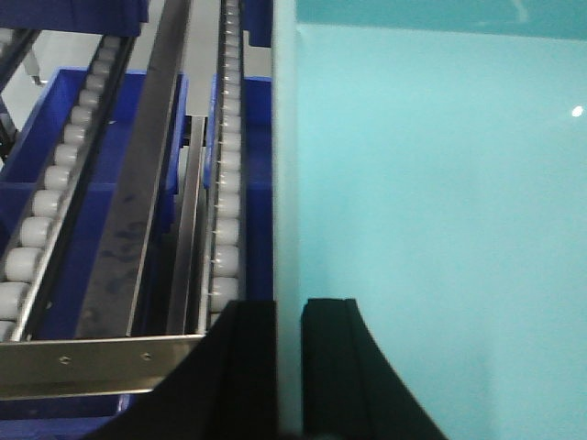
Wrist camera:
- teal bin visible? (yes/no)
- Yes.
